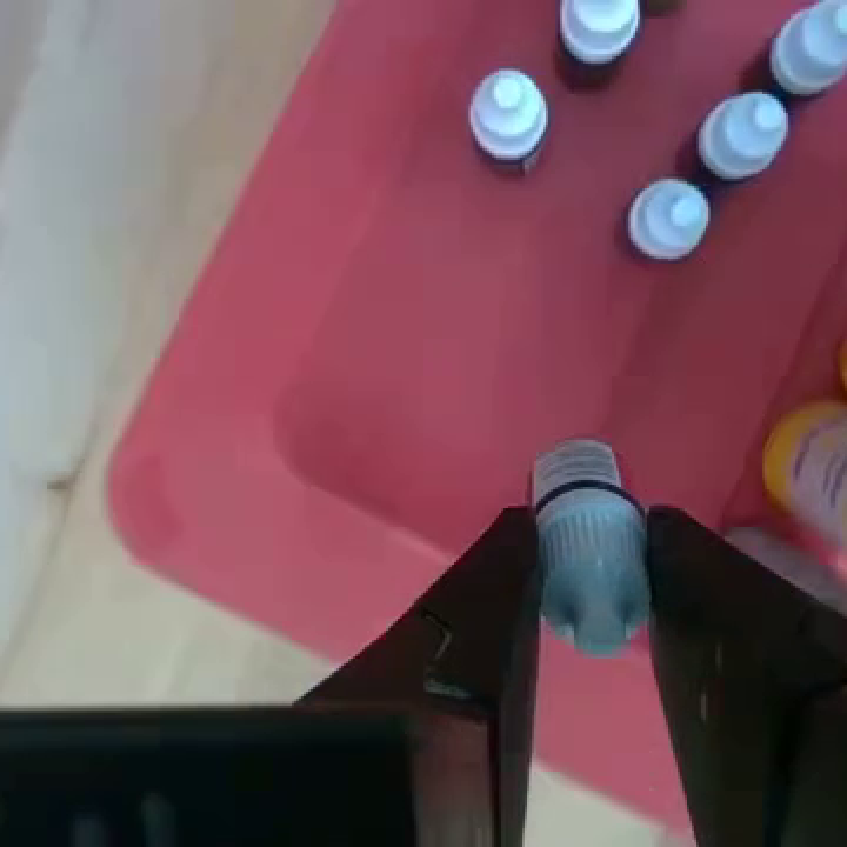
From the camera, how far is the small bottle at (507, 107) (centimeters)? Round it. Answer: 16 centimeters.
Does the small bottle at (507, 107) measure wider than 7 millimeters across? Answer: Yep.
